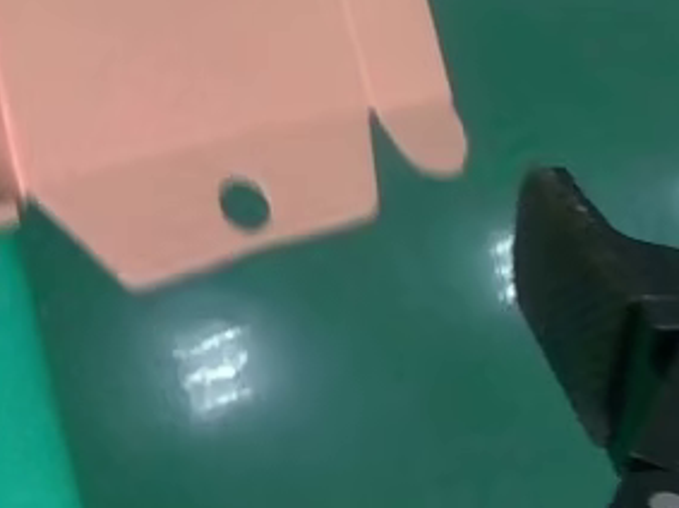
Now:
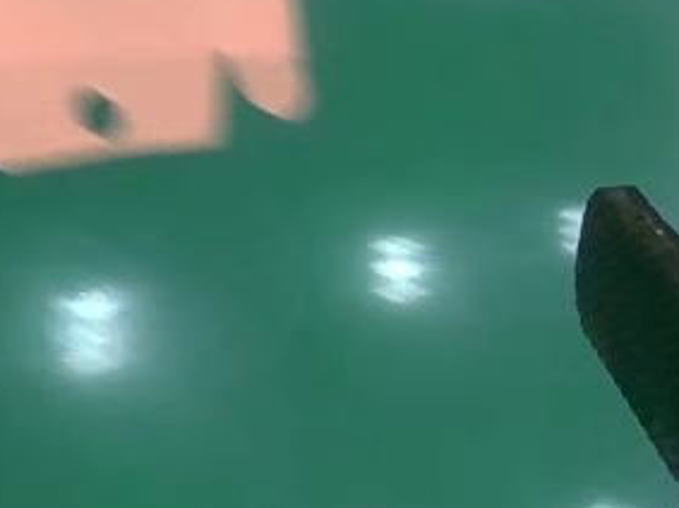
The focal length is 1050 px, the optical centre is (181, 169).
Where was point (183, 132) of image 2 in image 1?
[343, 212]
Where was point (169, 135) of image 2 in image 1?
[326, 218]
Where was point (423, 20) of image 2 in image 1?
[544, 25]
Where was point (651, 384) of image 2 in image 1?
on the gripper
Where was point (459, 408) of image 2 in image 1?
hidden
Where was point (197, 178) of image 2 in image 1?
[341, 245]
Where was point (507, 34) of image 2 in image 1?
[631, 24]
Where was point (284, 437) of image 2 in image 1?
out of view
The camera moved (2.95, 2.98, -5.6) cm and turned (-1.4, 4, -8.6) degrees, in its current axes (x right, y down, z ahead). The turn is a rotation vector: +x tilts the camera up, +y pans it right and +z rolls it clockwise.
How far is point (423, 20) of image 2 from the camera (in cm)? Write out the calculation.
In image 1: (544, 25)
Lens distortion: small
With the camera's turn undone = (544, 25) rotated by (1.4, -4, 8.6) degrees = (484, 52)
Disparity in x = 484 − 423 = 61 px
Pixels from centre = 484 − 181 = 303 px
Depth = (focal length × move right − pixels from centre × move ahead) ÷ disparity = (1050 × 2.95 − 303 × (-5.6)) ÷ 61 = (3097.5 − (-1696.8)) ÷ 61 = 4794.3 ÷ 61 = 78.6 cm
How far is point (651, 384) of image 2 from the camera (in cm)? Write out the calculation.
In image 1: it moves with the camera, so can't triangulate
Depth by eye ≈ 13.0 cm
